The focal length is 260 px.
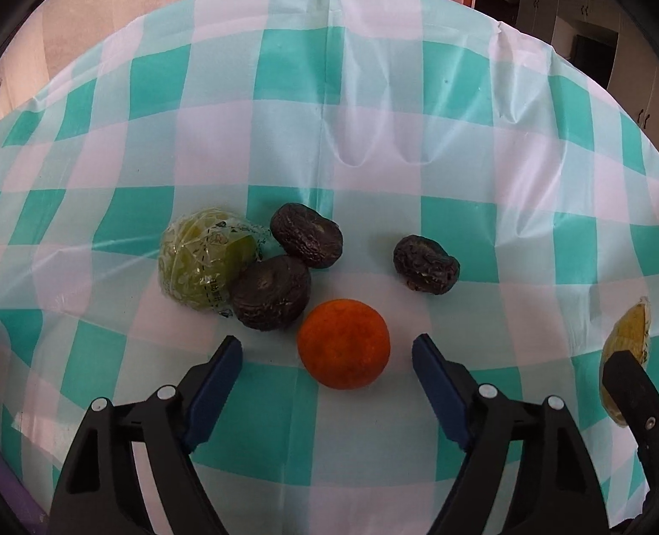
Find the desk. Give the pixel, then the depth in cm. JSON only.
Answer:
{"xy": [372, 132], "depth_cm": 15.0}

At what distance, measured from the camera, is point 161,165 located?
5.98 inches

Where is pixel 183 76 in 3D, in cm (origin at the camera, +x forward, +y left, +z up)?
(12.8, 10.4, 13.7)

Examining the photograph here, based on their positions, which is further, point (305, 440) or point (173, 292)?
point (173, 292)

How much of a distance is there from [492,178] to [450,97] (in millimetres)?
63

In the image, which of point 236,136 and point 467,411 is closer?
point 467,411

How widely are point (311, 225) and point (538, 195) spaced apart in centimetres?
16.6

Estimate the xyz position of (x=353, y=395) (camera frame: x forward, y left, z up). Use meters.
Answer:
(0.110, -0.011, -0.059)

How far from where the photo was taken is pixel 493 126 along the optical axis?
0.14m

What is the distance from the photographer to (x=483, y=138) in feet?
0.47

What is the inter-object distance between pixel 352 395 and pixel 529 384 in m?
0.11

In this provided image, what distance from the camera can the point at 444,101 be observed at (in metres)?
0.14

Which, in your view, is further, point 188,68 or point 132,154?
point 132,154

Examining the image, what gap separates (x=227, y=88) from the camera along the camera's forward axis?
0.440 ft

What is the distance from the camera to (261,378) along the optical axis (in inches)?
4.44

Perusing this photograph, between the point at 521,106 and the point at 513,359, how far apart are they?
0.575 feet

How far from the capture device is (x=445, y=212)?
159 millimetres

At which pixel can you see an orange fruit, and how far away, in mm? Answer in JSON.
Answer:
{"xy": [344, 343], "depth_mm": 97}

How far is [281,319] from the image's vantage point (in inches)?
4.54

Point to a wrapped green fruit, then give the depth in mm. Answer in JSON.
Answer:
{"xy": [202, 260], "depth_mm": 116}
